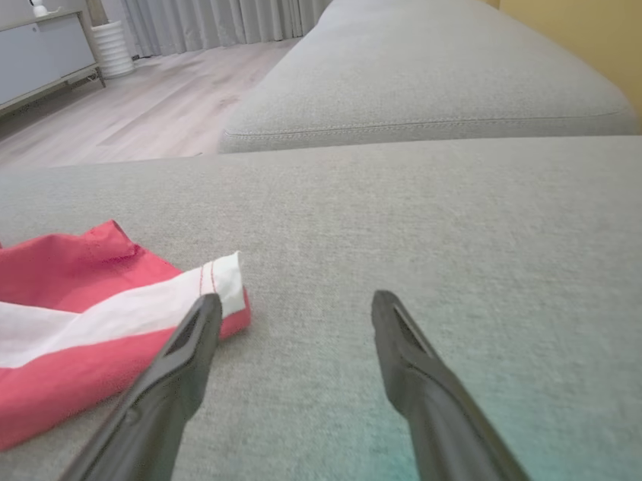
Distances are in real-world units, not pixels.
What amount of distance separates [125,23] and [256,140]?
3.816 meters

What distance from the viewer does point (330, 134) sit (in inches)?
19.86

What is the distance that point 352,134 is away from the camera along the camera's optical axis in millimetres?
501

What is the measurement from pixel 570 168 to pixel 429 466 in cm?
25.6

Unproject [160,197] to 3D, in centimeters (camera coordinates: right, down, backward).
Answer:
(-11.8, -3.1, -27.1)

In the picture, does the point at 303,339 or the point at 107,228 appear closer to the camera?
the point at 303,339

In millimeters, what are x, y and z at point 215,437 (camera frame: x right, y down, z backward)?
(-36, 67, -120)

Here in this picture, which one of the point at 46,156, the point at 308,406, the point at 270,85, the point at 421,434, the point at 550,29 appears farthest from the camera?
the point at 46,156

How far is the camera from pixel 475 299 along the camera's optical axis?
161mm

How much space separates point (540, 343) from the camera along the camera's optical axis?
141 mm

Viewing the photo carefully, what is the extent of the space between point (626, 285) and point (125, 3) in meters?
4.247

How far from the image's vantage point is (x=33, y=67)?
2.085 meters

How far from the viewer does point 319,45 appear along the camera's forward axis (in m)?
0.802

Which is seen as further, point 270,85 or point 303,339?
point 270,85

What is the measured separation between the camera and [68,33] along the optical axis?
2358 mm

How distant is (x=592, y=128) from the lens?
0.459 metres

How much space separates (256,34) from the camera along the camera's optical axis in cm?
337.2

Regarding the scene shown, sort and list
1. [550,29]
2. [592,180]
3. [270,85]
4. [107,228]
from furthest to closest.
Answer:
[550,29]
[270,85]
[592,180]
[107,228]

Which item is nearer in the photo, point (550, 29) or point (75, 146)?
point (550, 29)

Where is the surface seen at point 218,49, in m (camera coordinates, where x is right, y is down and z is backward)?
(-0.899, -1.673, -3.357)

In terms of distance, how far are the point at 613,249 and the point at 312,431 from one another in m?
0.163

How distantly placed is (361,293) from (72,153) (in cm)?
185.5

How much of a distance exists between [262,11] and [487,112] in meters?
3.388
